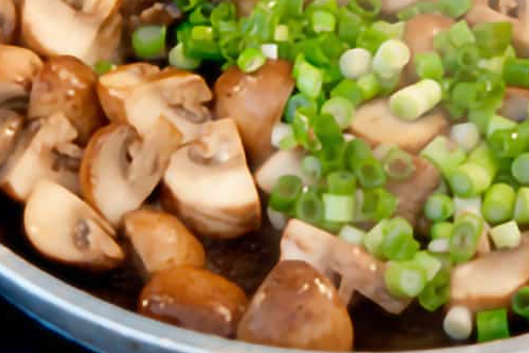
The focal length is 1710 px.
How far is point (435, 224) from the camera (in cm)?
48.7
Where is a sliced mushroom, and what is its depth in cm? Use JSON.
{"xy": [340, 265], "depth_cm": 46.4}
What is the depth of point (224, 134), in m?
0.493
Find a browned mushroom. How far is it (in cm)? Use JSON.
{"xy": [212, 185], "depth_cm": 48.6}
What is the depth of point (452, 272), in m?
0.470
